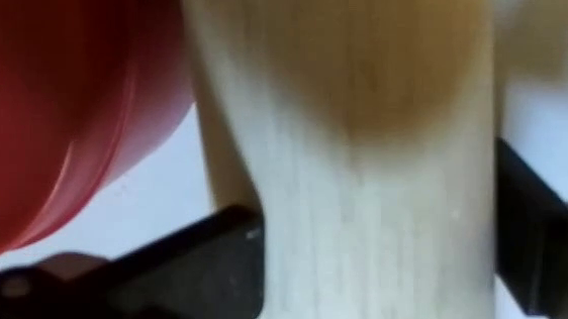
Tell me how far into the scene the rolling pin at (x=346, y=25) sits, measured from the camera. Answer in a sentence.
In this image, the depth of the rolling pin at (x=346, y=25) is roughly 12.3 cm.
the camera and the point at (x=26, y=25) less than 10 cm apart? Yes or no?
no
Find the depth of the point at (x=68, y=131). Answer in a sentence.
In camera coordinates, the point at (x=68, y=131) has a depth of 14.0 cm.
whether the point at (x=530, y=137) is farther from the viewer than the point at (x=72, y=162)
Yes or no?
yes
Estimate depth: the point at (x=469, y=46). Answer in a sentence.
The point at (x=469, y=46) has a depth from the camera of 13.0 cm.
